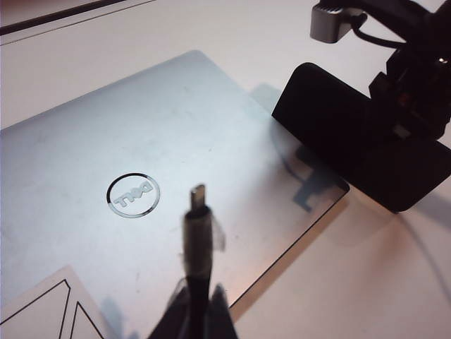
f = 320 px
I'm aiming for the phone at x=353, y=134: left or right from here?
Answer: right
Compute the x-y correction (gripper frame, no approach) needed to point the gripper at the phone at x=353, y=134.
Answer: right: 118 mm, then down: 34 mm
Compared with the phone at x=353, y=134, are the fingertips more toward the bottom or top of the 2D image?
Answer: bottom
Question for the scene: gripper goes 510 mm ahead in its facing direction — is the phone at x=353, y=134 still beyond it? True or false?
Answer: false
